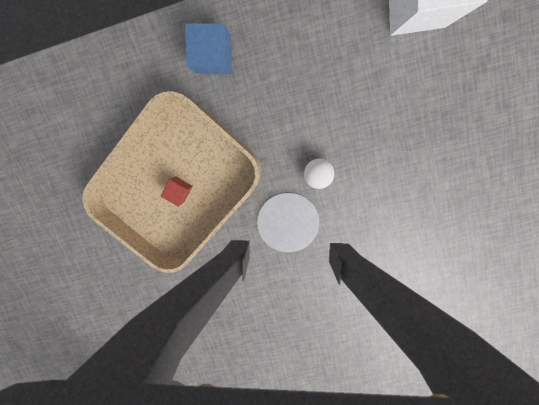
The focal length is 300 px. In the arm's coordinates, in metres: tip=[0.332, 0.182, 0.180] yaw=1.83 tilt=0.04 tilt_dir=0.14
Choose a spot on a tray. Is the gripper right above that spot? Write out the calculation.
Tray: at (159, 159)
Spot straight below the gripper: (283, 175)
Offset right in the image ~ -0.174 m
Offset up in the image ~ 0.020 m
Image right, in the arm's axes = (cos(yaw), sin(yaw)) = (cos(1.83), sin(1.83)) = (-0.256, 0.967)
Image up, in the arm's axes = (-sin(yaw), cos(yaw)) = (-0.967, -0.256)
Move = offset right * image right + offset up * image up = -0.174 * (-0.256, 0.967) + 0.020 * (-0.967, -0.256) = (0.025, -0.173) m
New position = tip + move = (0.332, 0.182) + (0.025, -0.173) = (0.357, 0.009) m
Length of the move = sqrt(0.025**2 + (-0.173)**2) = 0.175 m
Lined up (within 0.02 m)? 0.175 >= 0.02, so no
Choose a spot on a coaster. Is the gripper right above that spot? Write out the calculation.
Coaster: at (288, 222)
Spot straight below the gripper: (283, 175)
Offset right in the image ~ 0.009 m
Offset up in the image ~ -0.067 m
Image right, in the arm's axes = (cos(yaw), sin(yaw)) = (cos(1.83), sin(1.83)) = (-0.256, 0.967)
Image up, in the arm's axes = (-sin(yaw), cos(yaw)) = (-0.967, -0.256)
Move = offset right * image right + offset up * image up = 0.009 * (-0.256, 0.967) + (-0.067) * (-0.967, -0.256) = (0.062, 0.026) m
New position = tip + move = (0.332, 0.182) + (0.062, 0.026) = (0.394, 0.208) m
Length of the move = sqrt(0.062**2 + 0.026**2) = 0.067 m
Lined up (within 0.02 m)? 0.067 >= 0.02, so no
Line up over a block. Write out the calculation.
Block: at (176, 191)
Spot straight below the gripper: (283, 175)
Offset right in the image ~ -0.143 m
Offset up in the image ~ -0.020 m
Image right, in the arm's axes = (cos(yaw), sin(yaw)) = (cos(1.83), sin(1.83)) = (-0.256, 0.967)
Image up, in the arm's axes = (-sin(yaw), cos(yaw)) = (-0.967, -0.256)
Move = offset right * image right + offset up * image up = -0.143 * (-0.256, 0.967) + (-0.020) * (-0.967, -0.256) = (0.056, -0.133) m
New position = tip + move = (0.332, 0.182) + (0.056, -0.133) = (0.388, 0.049) m
Length of the move = sqrt(0.056**2 + (-0.133)**2) = 0.144 m
Lined up before the move (within 0.02 m)? 0.144 >= 0.02, so no
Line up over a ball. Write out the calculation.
Ball: at (319, 173)
Spot straight below the gripper: (283, 175)
Offset right in the image ~ 0.045 m
Offset up in the image ~ 0.010 m
Image right, in the arm's axes = (cos(yaw), sin(yaw)) = (cos(1.83), sin(1.83)) = (-0.256, 0.967)
Image up, in the arm's axes = (-sin(yaw), cos(yaw)) = (-0.967, -0.256)
Move = offset right * image right + offset up * image up = 0.045 * (-0.256, 0.967) + 0.010 * (-0.967, -0.256) = (-0.021, 0.041) m
New position = tip + move = (0.332, 0.182) + (-0.021, 0.041) = (0.311, 0.223) m
Length of the move = sqrt((-0.021)**2 + 0.041**2) = 0.046 m
Lined up before the move (within 0.02 m)? 0.046 >= 0.02, so no
